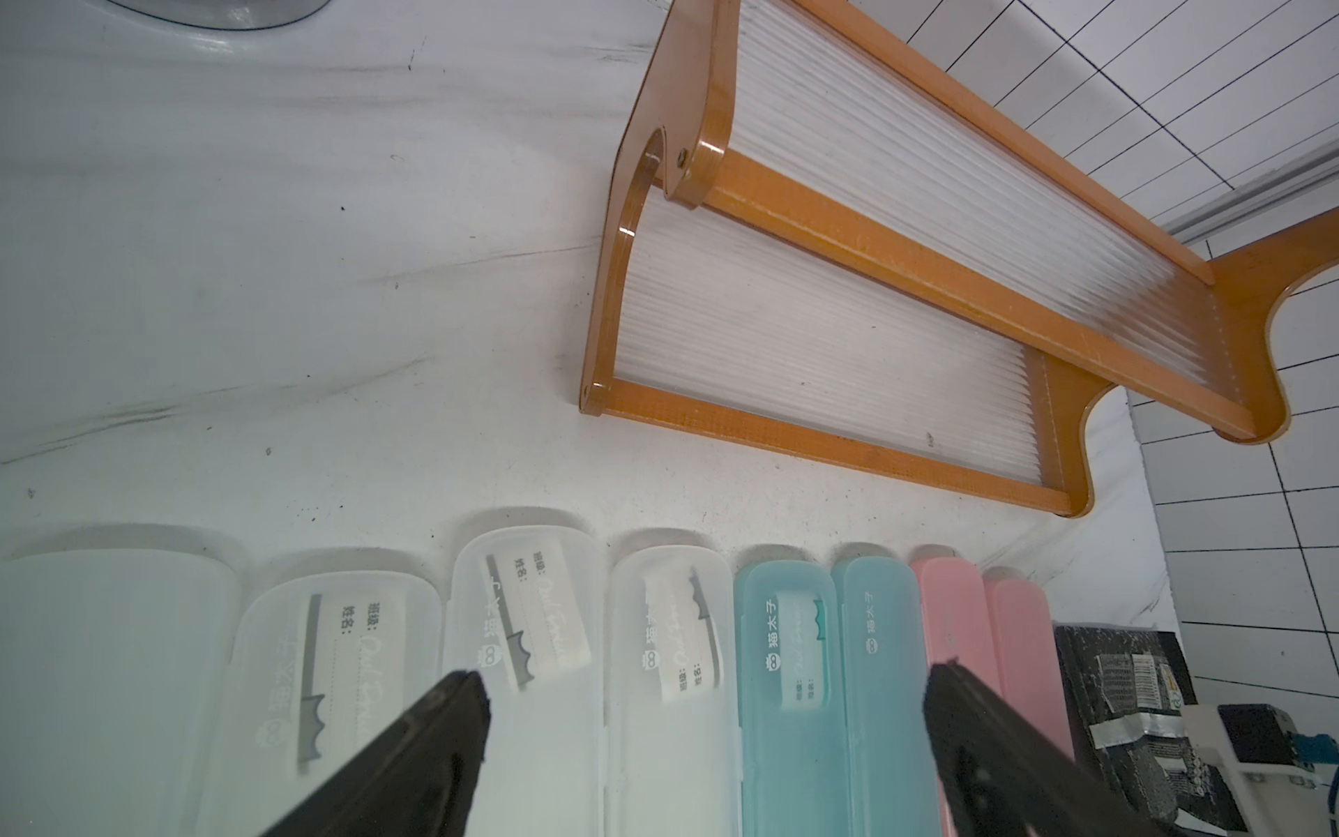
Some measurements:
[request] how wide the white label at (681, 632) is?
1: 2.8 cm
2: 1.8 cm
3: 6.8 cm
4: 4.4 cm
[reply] 4
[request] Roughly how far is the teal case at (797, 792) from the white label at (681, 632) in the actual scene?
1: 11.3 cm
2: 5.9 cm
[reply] 1
